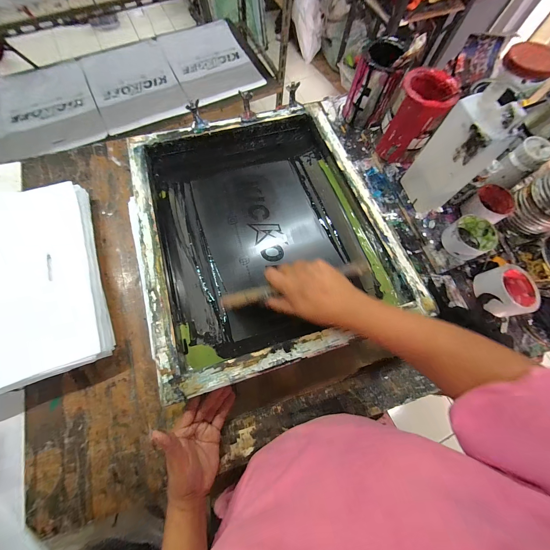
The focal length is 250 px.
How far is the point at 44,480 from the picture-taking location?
38.6 cm

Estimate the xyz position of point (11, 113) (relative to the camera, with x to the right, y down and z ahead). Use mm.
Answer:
(-1145, -703, 1080)

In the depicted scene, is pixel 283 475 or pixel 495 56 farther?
pixel 495 56

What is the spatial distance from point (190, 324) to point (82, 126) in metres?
1.227

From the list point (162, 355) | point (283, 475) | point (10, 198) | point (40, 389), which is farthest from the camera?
point (10, 198)

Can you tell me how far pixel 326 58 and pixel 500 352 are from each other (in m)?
2.504

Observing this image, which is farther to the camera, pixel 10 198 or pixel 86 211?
pixel 10 198

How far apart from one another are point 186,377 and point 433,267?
518 mm

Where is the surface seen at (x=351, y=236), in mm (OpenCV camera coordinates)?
(160, -82, 513)

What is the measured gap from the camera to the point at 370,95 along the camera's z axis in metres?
0.567

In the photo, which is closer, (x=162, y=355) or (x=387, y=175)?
(x=162, y=355)

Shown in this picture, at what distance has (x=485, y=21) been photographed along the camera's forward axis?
137.9 centimetres

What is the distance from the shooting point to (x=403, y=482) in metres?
0.203

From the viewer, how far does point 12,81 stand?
3.900 ft

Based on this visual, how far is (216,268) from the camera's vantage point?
1.569ft

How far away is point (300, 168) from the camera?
583 millimetres

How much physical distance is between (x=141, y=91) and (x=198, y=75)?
0.285 meters

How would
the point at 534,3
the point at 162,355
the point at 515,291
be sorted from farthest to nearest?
the point at 534,3
the point at 515,291
the point at 162,355

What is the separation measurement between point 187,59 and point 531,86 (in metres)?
1.393

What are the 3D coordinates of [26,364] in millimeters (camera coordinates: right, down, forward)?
(-509, 183, 505)

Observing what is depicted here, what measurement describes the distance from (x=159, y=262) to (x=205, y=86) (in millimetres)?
1171

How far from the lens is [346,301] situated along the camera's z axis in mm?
334

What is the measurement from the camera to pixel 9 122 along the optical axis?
106.8cm
